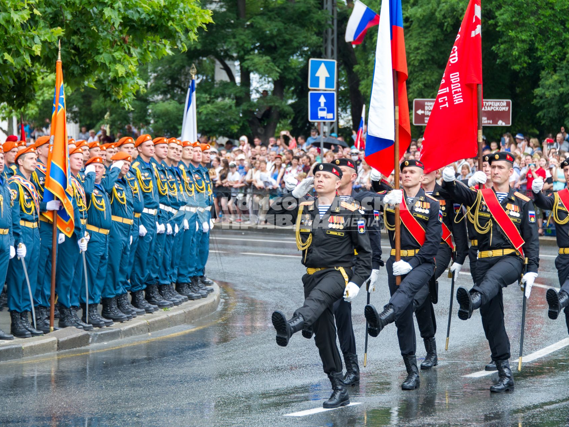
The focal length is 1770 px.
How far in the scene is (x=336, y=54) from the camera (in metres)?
58.5

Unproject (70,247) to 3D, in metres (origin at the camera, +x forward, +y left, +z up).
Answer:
(20.51, 2.47, -0.40)

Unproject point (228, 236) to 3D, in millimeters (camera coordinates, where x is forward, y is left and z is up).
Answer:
(44349, 1398, -569)

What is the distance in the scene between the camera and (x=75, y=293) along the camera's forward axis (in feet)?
67.7

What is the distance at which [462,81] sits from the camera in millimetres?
19774

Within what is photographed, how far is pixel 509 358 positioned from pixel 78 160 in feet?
19.8

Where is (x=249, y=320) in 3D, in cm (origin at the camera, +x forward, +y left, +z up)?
(2249, 44, -136)

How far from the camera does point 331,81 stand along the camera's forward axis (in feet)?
126

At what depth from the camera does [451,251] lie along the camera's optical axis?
1810 centimetres

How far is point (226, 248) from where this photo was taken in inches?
1533

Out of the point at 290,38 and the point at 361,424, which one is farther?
the point at 290,38

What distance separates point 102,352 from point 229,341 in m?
1.70

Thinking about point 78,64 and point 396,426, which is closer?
point 396,426

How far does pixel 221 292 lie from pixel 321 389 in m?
12.6

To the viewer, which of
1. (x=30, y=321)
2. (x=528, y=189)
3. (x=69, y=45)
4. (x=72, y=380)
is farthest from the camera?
(x=528, y=189)

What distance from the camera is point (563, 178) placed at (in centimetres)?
3486

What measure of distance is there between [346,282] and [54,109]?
694 centimetres

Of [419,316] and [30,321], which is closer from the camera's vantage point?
[419,316]

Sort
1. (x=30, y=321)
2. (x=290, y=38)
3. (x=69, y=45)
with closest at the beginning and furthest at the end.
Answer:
(x=30, y=321) < (x=69, y=45) < (x=290, y=38)

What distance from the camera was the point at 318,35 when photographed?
63.7m

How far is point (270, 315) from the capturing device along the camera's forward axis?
23032 millimetres

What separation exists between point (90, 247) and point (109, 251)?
75cm

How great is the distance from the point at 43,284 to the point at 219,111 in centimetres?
3818
